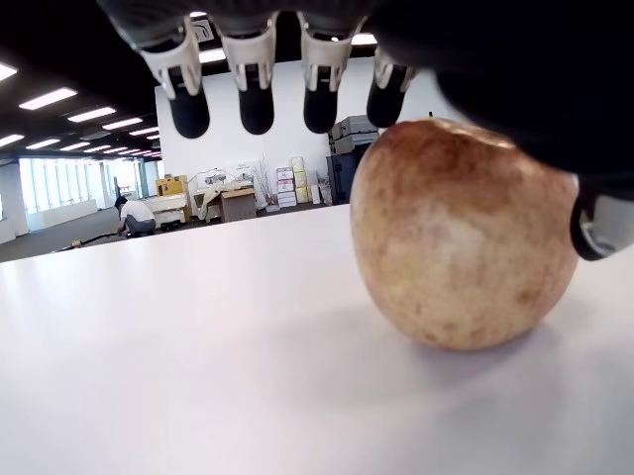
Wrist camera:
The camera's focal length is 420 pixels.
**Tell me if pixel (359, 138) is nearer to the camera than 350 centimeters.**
No.

